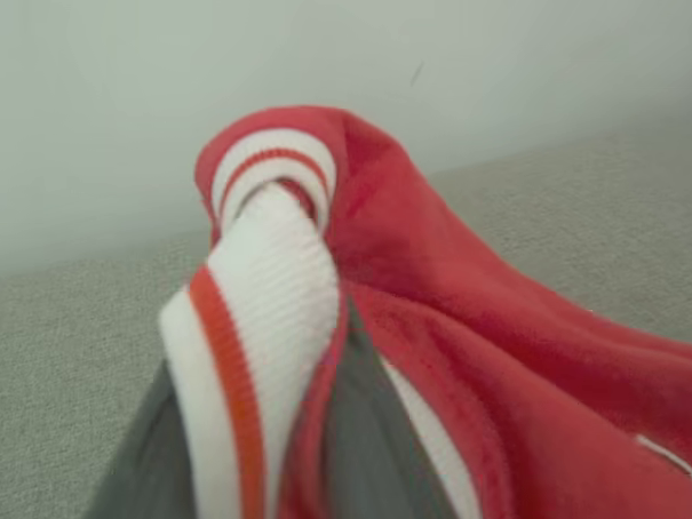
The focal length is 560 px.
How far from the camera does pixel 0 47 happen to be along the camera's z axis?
0.34 metres

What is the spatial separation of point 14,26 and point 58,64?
3.6 cm

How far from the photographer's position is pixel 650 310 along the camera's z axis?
254 mm

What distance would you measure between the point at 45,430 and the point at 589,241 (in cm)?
26.2

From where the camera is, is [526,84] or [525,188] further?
[526,84]

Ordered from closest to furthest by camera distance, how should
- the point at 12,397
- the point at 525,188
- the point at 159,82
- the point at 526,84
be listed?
the point at 12,397
the point at 525,188
the point at 159,82
the point at 526,84

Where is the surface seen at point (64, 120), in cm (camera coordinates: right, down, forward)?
(-20.4, -10.1, 38.0)

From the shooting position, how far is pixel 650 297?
0.26 metres

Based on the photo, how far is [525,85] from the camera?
0.52 meters

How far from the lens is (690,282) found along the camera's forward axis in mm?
271

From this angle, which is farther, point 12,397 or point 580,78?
point 580,78

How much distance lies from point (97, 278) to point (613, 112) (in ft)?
1.67

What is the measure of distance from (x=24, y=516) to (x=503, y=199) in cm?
27.9

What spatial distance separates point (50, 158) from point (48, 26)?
9.6 cm

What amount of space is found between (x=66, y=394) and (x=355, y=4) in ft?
1.12

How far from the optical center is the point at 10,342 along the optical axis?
0.23 m

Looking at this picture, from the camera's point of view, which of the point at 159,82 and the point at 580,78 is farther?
the point at 580,78

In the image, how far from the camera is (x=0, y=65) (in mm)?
344

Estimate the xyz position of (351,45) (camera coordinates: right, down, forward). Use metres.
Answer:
(0.004, -0.165, 0.432)

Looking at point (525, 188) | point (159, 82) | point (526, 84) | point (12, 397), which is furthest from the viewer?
point (526, 84)

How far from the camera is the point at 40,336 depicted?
232mm

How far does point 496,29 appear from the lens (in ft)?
1.55

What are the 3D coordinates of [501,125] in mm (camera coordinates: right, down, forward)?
(140, -122, 530)
